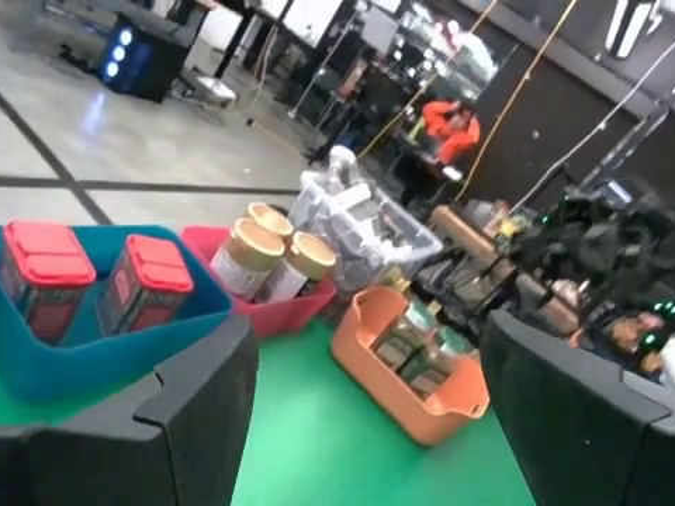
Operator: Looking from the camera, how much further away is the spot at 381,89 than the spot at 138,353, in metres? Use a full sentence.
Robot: The difference in camera distance, the spot at 381,89 minus the spot at 138,353, is 4.61 metres.
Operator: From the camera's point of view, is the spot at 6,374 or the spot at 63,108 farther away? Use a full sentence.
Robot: Between the spot at 63,108 and the spot at 6,374, the one lying at greater depth is the spot at 63,108.
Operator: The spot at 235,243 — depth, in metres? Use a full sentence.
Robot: The camera depth at the spot at 235,243 is 0.46 metres.
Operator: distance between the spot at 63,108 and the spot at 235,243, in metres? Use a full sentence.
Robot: Between the spot at 63,108 and the spot at 235,243, the distance is 2.91 metres.
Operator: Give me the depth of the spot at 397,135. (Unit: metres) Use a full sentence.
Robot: Relative to the camera, the spot at 397,135 sits at a depth of 4.87 metres.
